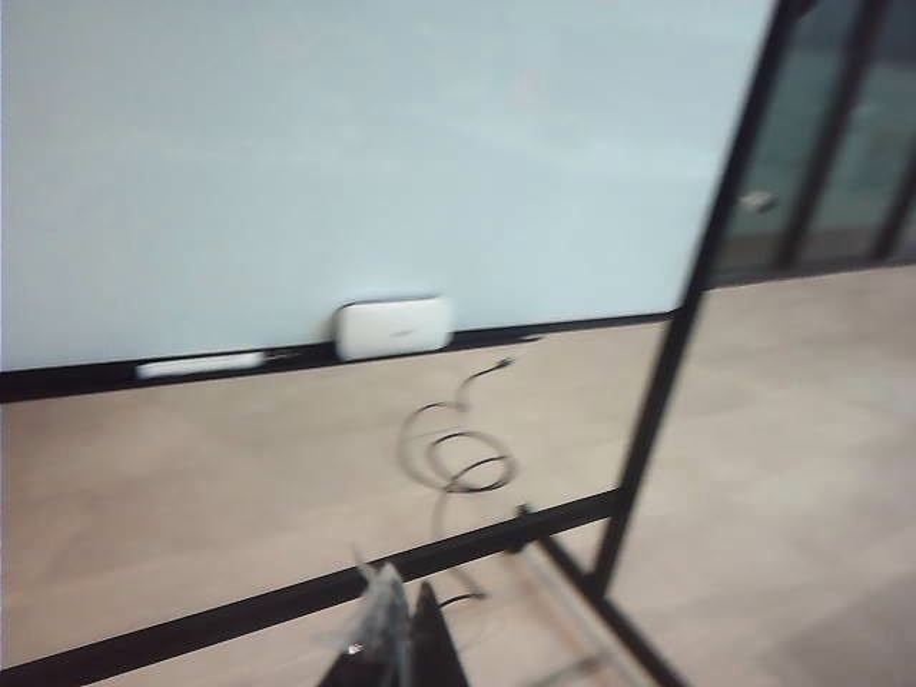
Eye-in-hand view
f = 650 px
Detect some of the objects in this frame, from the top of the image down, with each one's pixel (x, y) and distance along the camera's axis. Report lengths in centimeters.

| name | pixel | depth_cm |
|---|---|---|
| white whiteboard marker | [252, 359] | 65.9 |
| black cable | [437, 477] | 165.9 |

